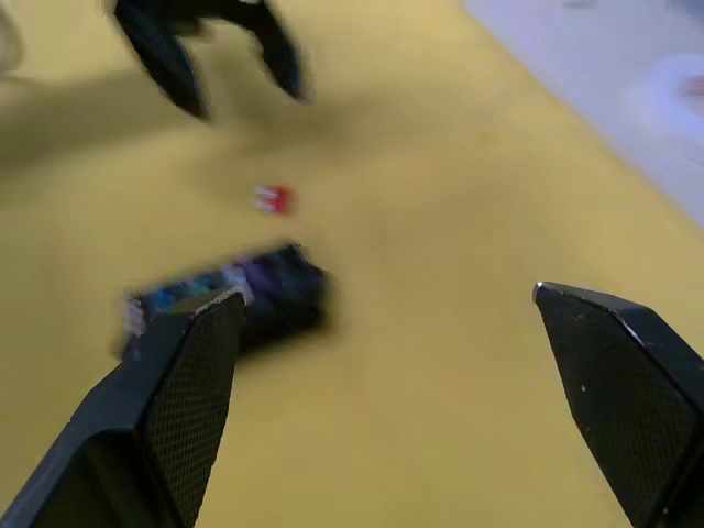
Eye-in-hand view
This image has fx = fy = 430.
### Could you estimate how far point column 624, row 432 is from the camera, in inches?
I'd say 2.8 inches.

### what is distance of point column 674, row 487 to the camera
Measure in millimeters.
61 millimeters or so.

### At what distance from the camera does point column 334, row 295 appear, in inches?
The camera is 9.3 inches from point column 334, row 295.

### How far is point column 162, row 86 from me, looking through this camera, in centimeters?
The camera is 22.8 centimeters from point column 162, row 86.

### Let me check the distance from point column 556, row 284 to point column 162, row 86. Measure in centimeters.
Roughly 21.9 centimeters.

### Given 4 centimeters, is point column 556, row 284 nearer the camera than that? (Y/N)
N

